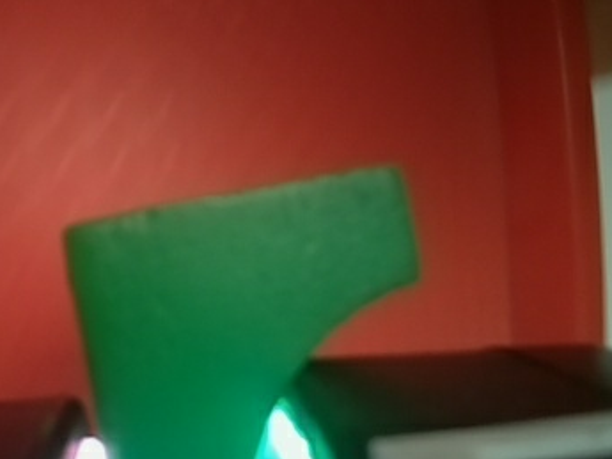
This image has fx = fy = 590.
Please verify whether the lens is less than 6 centimeters from pixel (x=318, y=70).
no
Depth of pixel (x=407, y=119) from the viewer?
15.2 centimeters
closest to cam between pixel (x=226, y=32) and pixel (x=414, y=9)?
pixel (x=226, y=32)
Does pixel (x=243, y=25) lie beyond 6 centimeters of the camera?
yes
Please determine how far apart pixel (x=226, y=32) and pixel (x=588, y=273) are.
10.5 centimeters
Check if pixel (x=588, y=273) is closer to camera than pixel (x=52, y=11).
no
What is the distance between pixel (x=52, y=11) and pixel (x=318, y=70), measured point to point?
6.2 centimeters
